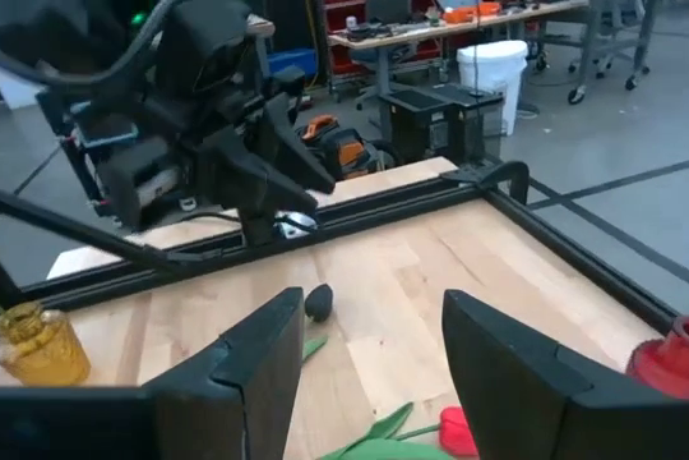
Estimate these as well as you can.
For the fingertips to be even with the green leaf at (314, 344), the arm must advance 29.7 cm.
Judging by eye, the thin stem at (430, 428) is 36.0 cm from the camera.
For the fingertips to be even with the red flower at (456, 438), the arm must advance 15.9 cm.
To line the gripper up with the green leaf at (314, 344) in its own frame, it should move 3.8 cm to the left and 22.7 cm down.
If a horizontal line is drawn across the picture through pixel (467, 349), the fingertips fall above it.
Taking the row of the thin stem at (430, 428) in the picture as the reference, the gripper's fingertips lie above it.
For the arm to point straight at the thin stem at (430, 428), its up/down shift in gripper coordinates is 23.2 cm down.
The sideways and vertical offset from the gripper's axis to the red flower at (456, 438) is 8.6 cm to the right and 22.0 cm down.
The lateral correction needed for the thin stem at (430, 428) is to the right.
